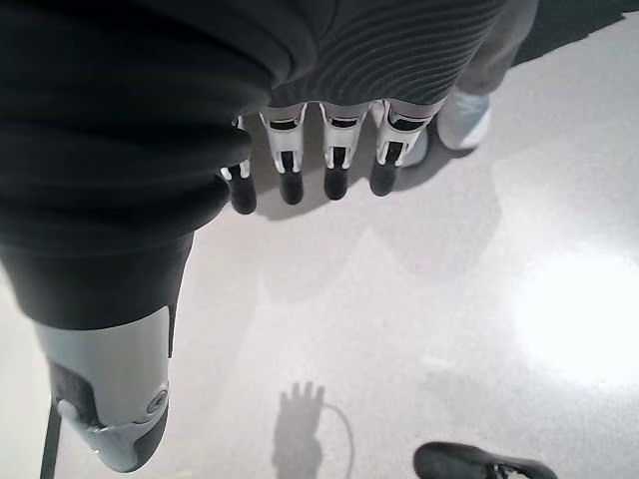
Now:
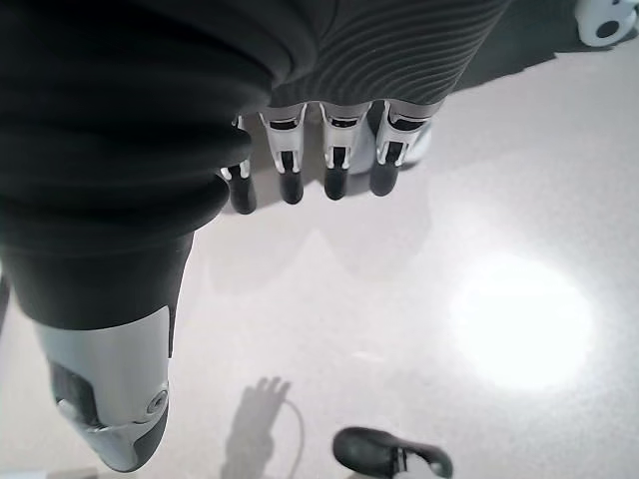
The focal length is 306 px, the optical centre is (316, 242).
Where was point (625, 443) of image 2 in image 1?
out of view
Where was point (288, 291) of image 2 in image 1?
[345, 295]
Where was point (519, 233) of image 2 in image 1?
[610, 214]
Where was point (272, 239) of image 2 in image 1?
[323, 243]
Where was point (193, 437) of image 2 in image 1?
[260, 450]
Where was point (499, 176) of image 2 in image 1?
[576, 152]
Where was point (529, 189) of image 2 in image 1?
[615, 164]
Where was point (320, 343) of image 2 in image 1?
[387, 349]
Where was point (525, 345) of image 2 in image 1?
[633, 343]
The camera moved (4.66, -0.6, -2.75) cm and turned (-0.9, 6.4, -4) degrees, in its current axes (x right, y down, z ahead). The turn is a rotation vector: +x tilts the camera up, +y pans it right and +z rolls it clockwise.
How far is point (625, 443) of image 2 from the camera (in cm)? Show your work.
Same point in image 1: out of view, so can't triangulate
Estimated depth ≈ 45.4 cm
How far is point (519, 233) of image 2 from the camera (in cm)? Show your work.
Same point in image 1: (610, 214)
Lens distortion: small
Corrected for the turn = (610, 214) rotated by (0.9, -6.4, 4) degrees = (552, 230)
Shift in x = 552 - 519 = 33 px
Pixels from centre = 552 - 316 = 236 px
Depth = (focal length · move right - pixels from centre · move ahead) / shift = (306 · 4.66 - 236 · (-2.75)) / 33 = (1425.96 - (-649)) / 33 = 2074.96 / 33 = 62.9 cm
